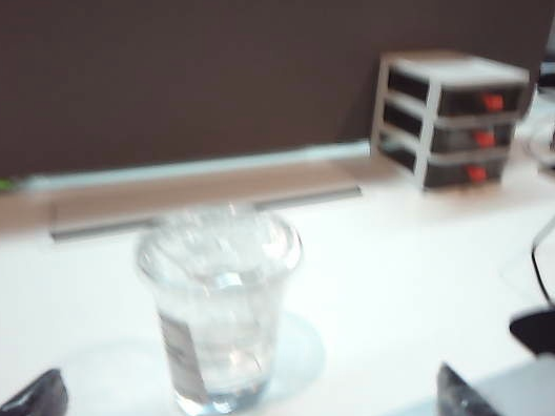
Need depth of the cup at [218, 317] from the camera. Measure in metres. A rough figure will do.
Its depth is about 0.26 m.
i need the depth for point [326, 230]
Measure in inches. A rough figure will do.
Its depth is about 21 in.
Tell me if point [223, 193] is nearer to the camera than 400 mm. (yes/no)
No
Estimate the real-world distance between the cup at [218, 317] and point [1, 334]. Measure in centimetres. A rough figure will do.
It's about 22 cm.
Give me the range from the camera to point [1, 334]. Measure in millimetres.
380 mm, roughly.
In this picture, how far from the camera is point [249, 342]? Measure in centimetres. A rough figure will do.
Around 28 cm.
